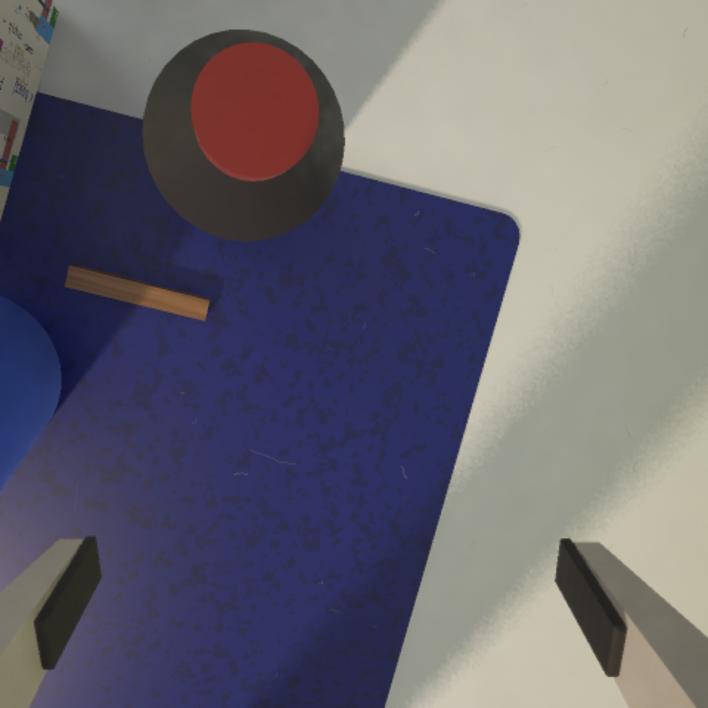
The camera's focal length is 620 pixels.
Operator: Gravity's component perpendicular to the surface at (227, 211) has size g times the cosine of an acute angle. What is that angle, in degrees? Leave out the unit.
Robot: 60
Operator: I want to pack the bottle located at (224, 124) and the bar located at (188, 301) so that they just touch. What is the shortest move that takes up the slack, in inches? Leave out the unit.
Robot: 1.3
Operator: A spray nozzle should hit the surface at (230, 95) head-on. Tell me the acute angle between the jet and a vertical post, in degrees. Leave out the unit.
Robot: 0
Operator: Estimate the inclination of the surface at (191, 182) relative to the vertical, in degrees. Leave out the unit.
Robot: 30
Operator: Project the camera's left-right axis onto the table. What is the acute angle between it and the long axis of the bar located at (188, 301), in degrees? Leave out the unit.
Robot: 16
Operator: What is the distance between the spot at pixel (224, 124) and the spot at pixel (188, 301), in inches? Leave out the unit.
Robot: 6.5
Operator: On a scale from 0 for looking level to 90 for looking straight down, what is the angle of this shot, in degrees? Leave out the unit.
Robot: 73
